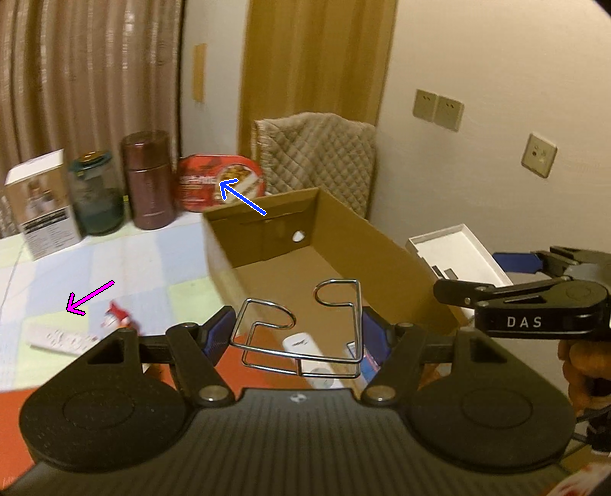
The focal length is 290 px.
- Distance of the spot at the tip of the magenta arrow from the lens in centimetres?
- Roughly 35.3 centimeters.
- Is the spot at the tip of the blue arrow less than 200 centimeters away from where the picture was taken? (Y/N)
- Y.
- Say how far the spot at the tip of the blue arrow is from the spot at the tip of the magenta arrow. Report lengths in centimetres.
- Roughly 41.4 centimeters.
